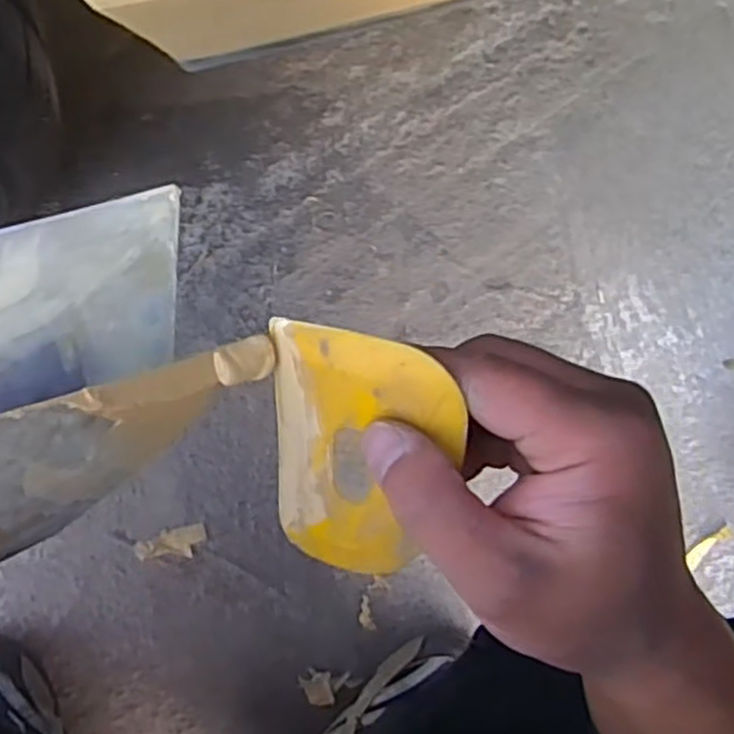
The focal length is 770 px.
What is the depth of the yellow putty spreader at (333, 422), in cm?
26.2
